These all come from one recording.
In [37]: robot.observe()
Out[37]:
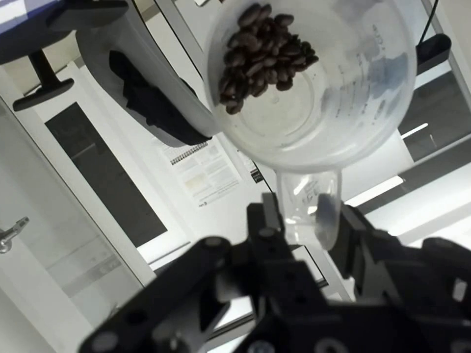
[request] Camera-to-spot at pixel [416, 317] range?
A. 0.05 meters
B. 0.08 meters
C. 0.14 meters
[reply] B
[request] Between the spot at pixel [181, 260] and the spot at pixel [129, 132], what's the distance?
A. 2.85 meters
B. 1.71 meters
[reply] A
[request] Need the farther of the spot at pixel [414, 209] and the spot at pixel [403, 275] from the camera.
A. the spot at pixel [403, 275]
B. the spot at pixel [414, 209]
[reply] B
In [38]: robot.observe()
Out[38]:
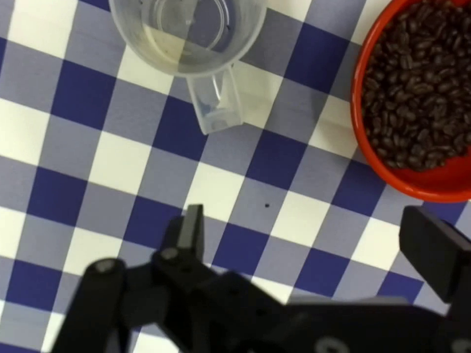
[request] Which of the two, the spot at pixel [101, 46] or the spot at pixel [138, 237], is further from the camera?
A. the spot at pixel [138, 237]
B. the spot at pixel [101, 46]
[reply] A
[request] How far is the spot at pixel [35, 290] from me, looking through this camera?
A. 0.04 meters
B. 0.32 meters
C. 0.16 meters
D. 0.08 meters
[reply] B
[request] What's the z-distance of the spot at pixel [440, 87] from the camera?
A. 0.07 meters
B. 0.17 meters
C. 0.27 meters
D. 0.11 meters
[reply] C
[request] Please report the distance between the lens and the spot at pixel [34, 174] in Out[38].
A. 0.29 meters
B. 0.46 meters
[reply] A
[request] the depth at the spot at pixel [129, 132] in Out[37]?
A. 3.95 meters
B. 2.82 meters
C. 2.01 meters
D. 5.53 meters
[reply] B
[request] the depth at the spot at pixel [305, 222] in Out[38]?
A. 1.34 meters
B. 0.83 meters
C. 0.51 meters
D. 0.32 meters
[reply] D
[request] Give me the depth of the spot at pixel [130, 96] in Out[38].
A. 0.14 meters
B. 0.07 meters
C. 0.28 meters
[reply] C
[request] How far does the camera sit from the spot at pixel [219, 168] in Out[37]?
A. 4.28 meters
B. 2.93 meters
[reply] B
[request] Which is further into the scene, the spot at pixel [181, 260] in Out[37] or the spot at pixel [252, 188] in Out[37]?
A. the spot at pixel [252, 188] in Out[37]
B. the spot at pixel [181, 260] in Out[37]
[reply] A
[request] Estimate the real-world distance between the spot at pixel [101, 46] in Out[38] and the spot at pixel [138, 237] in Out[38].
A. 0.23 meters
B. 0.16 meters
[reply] B
